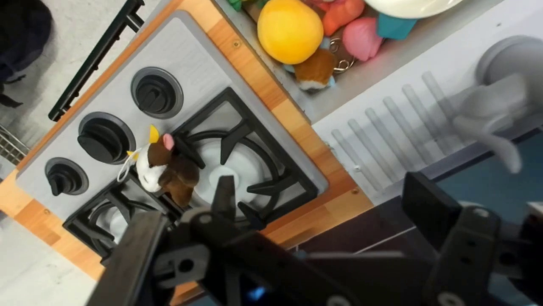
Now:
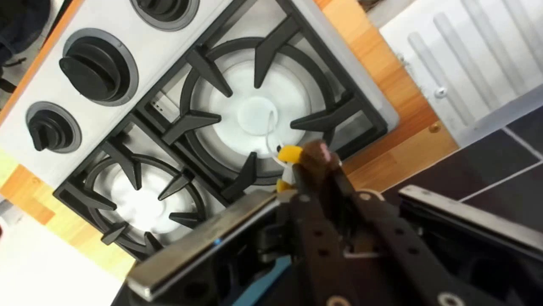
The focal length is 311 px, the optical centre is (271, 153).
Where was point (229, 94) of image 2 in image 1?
[202, 166]
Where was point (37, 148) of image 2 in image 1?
[54, 194]
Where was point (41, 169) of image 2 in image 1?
[53, 205]
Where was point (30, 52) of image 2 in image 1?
[30, 69]
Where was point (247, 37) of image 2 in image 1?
[216, 129]
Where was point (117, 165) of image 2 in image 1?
[115, 208]
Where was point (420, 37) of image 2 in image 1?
[339, 132]
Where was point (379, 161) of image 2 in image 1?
[316, 212]
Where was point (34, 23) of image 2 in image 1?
[36, 48]
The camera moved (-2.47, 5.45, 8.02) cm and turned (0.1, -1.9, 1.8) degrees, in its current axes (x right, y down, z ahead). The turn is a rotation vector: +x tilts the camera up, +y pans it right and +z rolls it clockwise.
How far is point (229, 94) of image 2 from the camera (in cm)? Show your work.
Same point in image 1: (202, 166)
Lens distortion: small
Corrected for the turn = (202, 166) rotated by (-0.1, 1.9, -1.8) degrees = (213, 168)
Shift in y = 168 - 94 = 74 px
Pixels from centre = 168 - 153 = 15 px
Depth = (focal length * move down - pixels from centre * move ahead) / shift = (311 * 5.45 - 15 * 8.02) / 74 = (1694.95 - 120.3) / 74 = 1574.65 / 74 = 21.3 cm
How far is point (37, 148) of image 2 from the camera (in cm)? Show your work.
Same point in image 1: (54, 194)
Lens distortion: small
Corrected for the turn = (54, 194) rotated by (-0.1, 1.9, -1.8) degrees = (70, 200)
Shift in y = 200 - 148 = 52 px
Pixels from centre = 200 - 153 = 47 px
Depth = (focal length * move down - pixels from centre * move ahead) / shift = (311 * 5.45 - 47 * 8.02) / 52 = (1694.95 - 376.94) / 52 = 1318.01 / 52 = 25.3 cm
